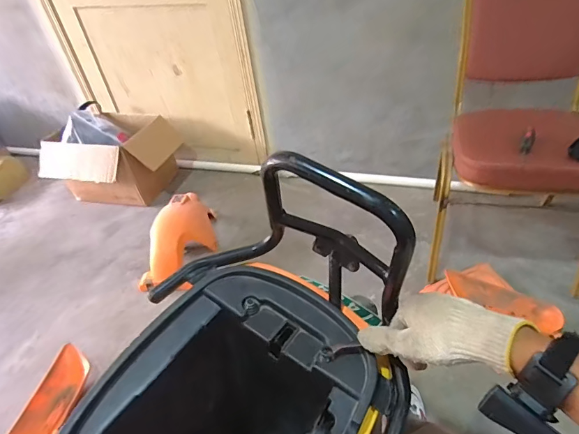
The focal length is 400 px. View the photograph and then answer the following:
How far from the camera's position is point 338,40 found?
5.078 ft

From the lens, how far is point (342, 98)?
1688 millimetres

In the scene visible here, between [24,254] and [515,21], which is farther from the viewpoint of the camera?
[24,254]

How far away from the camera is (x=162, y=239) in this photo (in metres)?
1.412

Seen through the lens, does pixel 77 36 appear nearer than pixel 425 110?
No

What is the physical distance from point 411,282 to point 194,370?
867 mm

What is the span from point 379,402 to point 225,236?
4.115ft

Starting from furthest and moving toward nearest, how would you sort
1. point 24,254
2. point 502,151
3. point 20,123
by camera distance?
point 20,123, point 24,254, point 502,151

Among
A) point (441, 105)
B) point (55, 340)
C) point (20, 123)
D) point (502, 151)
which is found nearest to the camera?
point (502, 151)

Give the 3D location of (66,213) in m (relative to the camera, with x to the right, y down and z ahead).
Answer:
(-1.013, -0.008, 1.929)

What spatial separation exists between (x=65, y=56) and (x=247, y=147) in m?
0.895

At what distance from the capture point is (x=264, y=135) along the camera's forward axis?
1.887m

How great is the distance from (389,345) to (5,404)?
1275mm

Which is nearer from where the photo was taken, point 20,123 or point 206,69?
point 206,69

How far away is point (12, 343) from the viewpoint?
131.7 centimetres

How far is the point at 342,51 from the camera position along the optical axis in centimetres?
157.1

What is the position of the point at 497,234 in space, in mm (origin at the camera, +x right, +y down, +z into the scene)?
(793, 66, 1446)

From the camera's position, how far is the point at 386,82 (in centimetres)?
158.0

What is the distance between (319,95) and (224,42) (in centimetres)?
42.1

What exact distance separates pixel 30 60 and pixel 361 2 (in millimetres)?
1564

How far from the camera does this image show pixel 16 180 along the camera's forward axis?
2.203 m

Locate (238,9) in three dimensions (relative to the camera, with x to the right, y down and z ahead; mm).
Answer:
(-178, -757, 1567)

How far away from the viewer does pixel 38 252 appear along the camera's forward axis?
1749 millimetres
